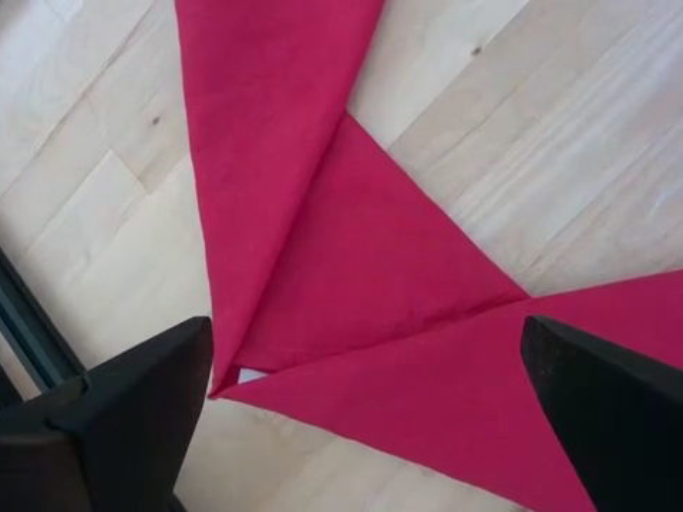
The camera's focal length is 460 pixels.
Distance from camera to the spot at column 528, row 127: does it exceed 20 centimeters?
yep
